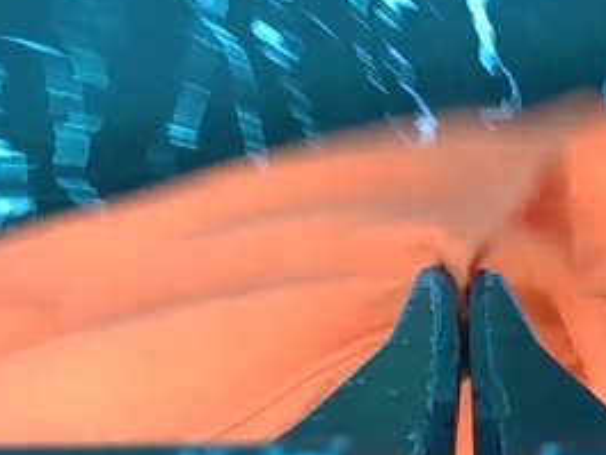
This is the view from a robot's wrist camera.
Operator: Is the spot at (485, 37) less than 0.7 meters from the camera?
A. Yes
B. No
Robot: A. Yes
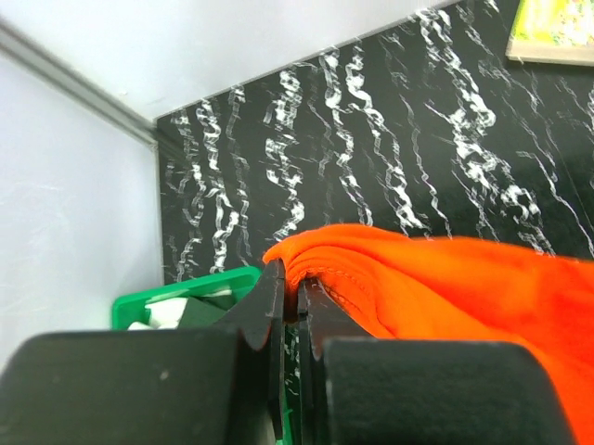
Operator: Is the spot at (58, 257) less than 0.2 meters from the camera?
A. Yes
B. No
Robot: B. No
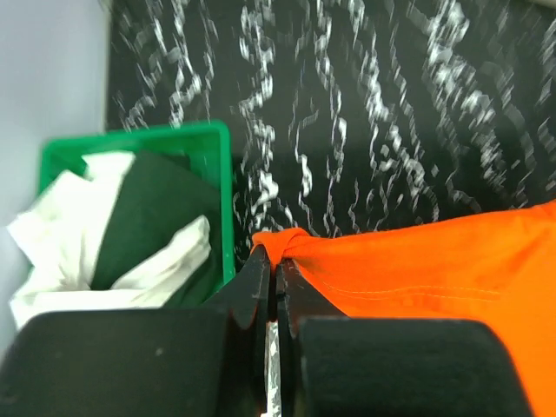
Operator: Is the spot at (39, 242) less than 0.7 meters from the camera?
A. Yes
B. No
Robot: A. Yes
